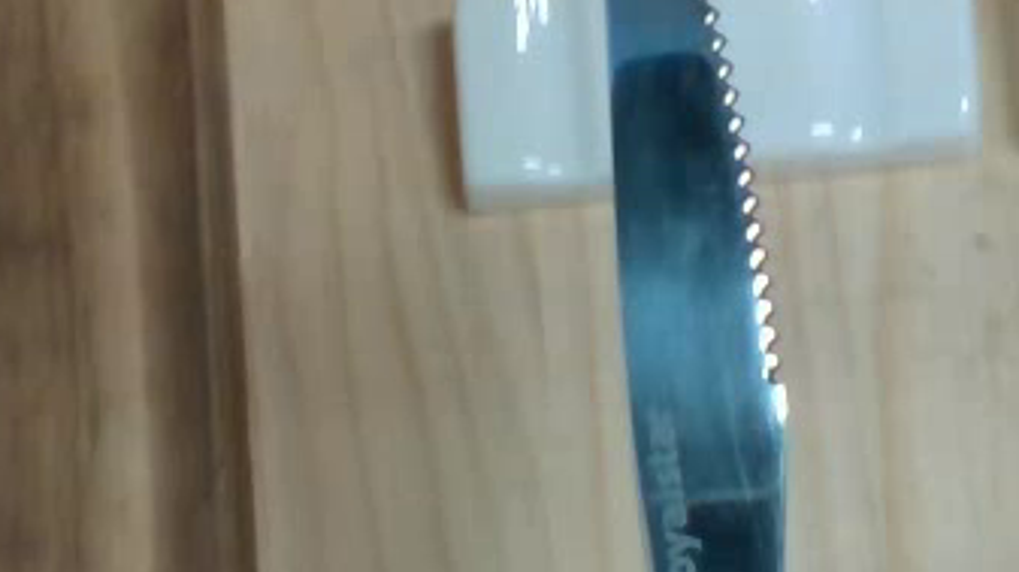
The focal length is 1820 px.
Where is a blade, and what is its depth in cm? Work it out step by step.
Position in the image: (696, 301)
Endpoints: (620, 272), (762, 258)
Apparent span = √((762 − 620)² + (272 − 258)²) = 143 px
True span ≈ 1.5 cm
Distance = focal length × true span ÷ apparent span = 1820 × 1.5 ÷ 143 = 19.1 cm
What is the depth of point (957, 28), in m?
0.36
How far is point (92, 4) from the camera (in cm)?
29.4
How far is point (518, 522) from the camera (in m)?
0.38
